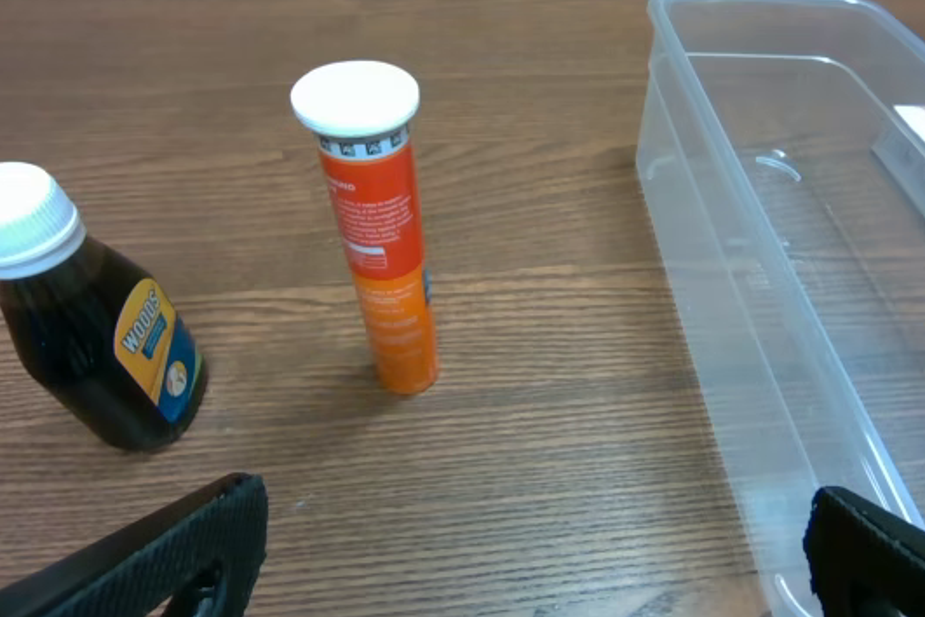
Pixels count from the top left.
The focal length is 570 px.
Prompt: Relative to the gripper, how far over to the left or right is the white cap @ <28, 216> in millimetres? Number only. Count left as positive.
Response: 140

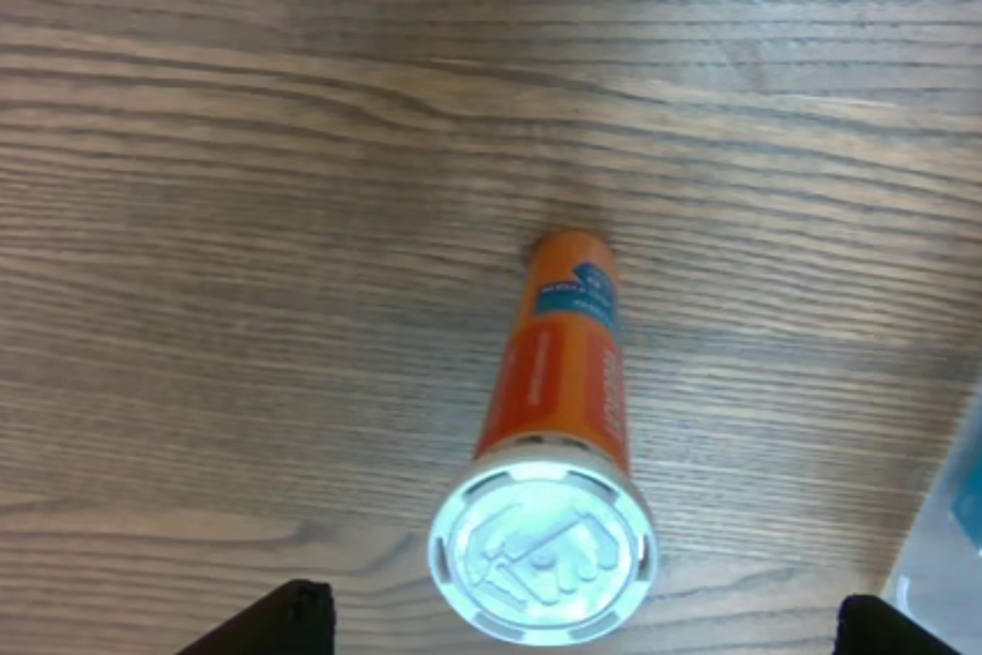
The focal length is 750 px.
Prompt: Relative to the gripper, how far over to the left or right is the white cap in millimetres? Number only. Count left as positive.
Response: 4

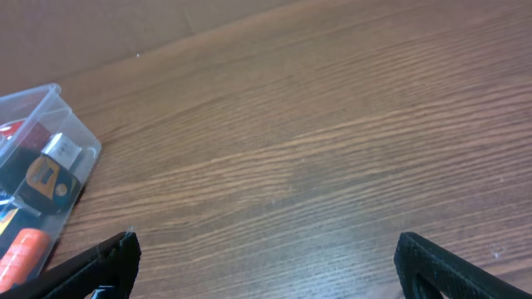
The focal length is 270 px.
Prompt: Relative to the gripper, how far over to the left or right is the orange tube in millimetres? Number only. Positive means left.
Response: 234

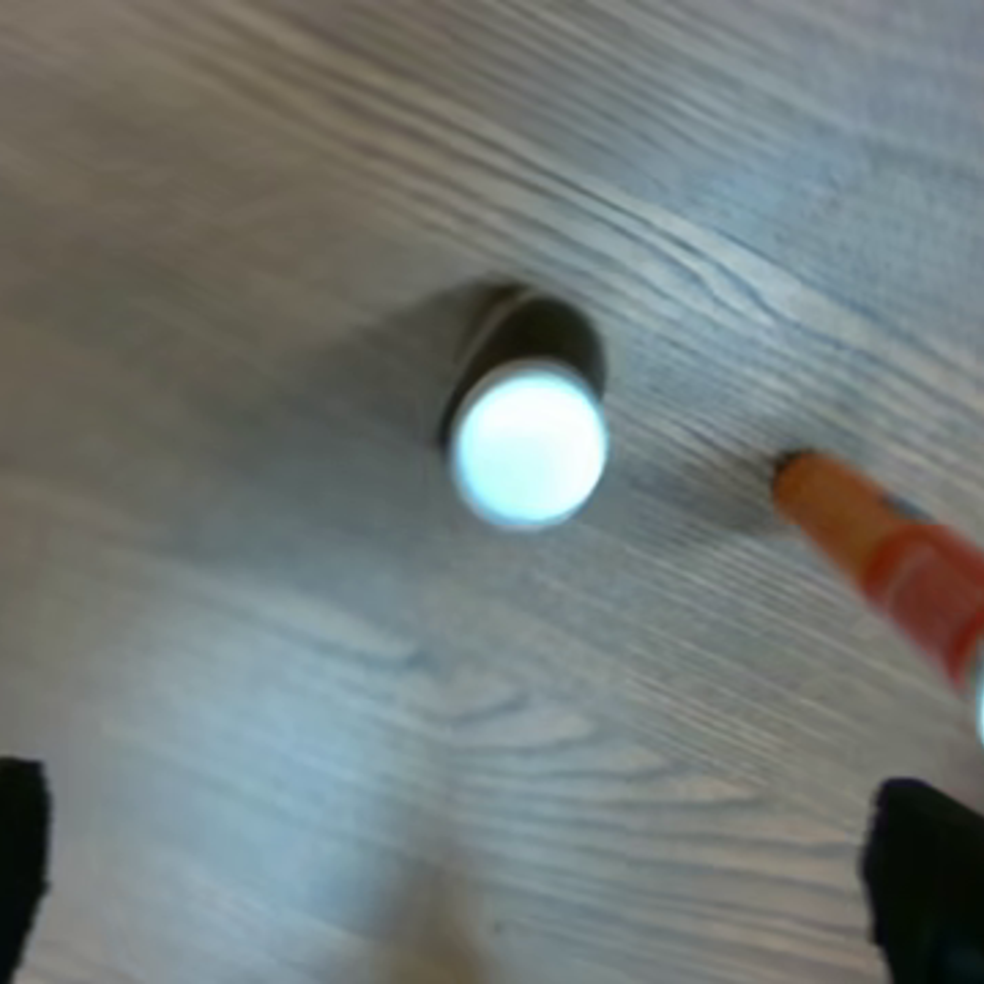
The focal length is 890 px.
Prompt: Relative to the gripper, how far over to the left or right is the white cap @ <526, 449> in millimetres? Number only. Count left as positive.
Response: -14

